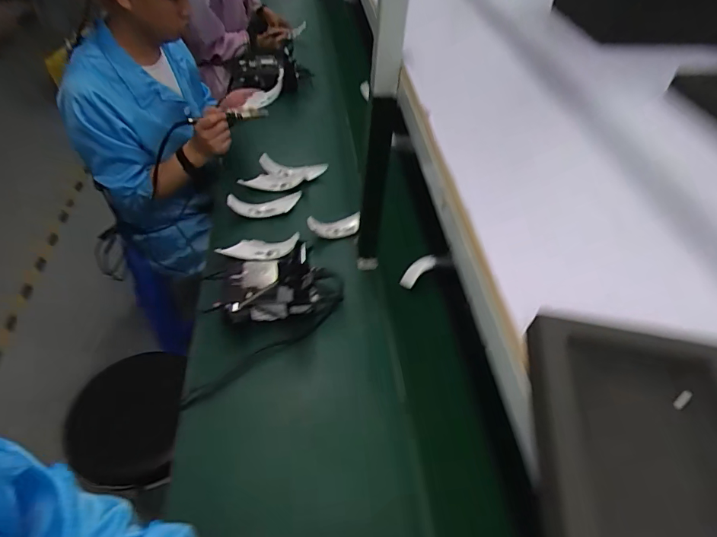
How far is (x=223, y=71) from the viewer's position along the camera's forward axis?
169.5 centimetres

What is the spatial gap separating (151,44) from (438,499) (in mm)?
1154

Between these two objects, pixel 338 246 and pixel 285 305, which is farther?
pixel 338 246

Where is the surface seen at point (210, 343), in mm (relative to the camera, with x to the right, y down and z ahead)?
(-275, 139, 794)

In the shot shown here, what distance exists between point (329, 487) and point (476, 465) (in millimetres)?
280

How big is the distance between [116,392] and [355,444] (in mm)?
650

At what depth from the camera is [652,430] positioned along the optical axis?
30.9cm

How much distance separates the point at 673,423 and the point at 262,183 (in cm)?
105.1

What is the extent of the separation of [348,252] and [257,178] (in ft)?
1.112

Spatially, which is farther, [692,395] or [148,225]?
[148,225]

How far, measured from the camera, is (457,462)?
830 mm

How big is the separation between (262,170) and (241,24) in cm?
90.9

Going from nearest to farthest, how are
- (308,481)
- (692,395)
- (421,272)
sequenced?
1. (692,395)
2. (308,481)
3. (421,272)

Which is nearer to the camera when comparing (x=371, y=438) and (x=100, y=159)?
(x=371, y=438)

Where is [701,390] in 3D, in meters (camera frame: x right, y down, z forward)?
(0.244, 0.087, 0.304)

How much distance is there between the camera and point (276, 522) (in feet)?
2.508

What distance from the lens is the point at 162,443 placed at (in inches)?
39.66

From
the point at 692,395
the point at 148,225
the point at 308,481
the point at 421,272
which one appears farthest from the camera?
the point at 148,225

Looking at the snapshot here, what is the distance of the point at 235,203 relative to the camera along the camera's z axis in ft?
3.466

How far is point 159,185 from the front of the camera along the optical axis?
1052 mm

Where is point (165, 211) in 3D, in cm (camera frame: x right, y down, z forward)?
(-52.9, -15.7, 117.1)

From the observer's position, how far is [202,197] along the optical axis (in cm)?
122.0

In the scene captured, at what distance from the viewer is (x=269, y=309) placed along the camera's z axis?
2.737 ft
